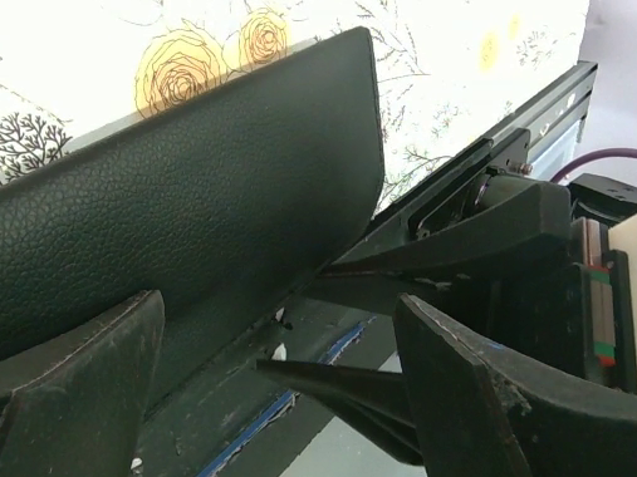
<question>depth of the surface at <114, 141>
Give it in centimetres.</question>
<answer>13.3 centimeters</answer>
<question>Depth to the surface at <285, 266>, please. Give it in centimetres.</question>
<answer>20.1 centimeters</answer>
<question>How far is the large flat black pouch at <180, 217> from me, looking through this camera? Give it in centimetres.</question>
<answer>14.9 centimeters</answer>
